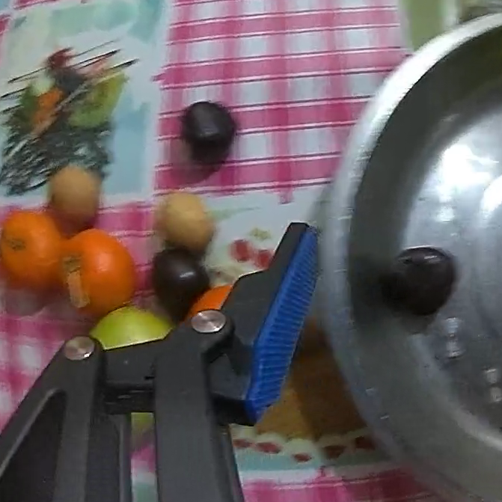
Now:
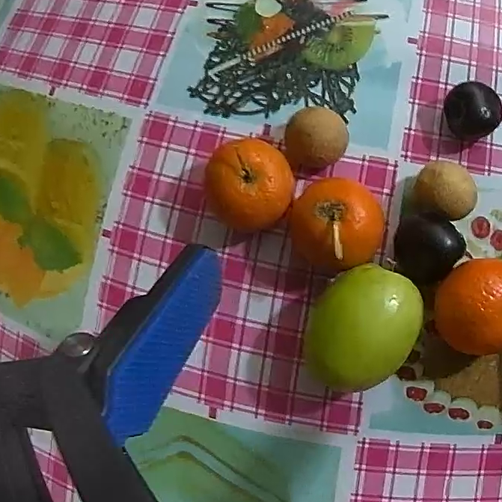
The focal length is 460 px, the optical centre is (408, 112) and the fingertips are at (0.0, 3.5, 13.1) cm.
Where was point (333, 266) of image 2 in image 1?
[92, 314]
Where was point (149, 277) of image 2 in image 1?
out of view
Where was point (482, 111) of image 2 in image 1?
[205, 132]
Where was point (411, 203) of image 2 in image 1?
[169, 240]
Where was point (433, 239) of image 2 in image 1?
[172, 274]
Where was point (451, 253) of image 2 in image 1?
[191, 285]
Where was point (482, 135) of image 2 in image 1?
[223, 154]
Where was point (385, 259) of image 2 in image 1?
[147, 299]
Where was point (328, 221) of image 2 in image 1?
[69, 275]
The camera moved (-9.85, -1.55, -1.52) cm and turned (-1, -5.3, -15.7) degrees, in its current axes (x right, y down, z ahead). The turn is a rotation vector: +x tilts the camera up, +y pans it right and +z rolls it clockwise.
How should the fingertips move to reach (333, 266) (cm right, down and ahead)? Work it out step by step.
Match in image 1: (92, 314)
Lens distortion: too large to triangulate
Depth ≈ 16.3 cm
Right of the camera ≈ -2.8 cm
Down from the camera ≈ 5.7 cm
From the fingertips = (right, down, depth) − fingertips = (-2.8, 5.7, 16.3) − (0.0, 3.5, 13.1) = (-2.8, 2.2, 3.2) cm
Between the fingers? no
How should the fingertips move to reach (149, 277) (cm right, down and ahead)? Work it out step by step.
Match in image 1: out of view, so can't triangulate
Depth ≈ 16.7 cm
Right of the camera ≈ -11.2 cm
Down from the camera ≈ 7.2 cm
From the fingertips = (right, down, depth) − fingertips = (-11.2, 7.2, 16.7) − (0.0, 3.5, 13.1) = (-11.2, 3.7, 3.6) cm
Between the fingers? no
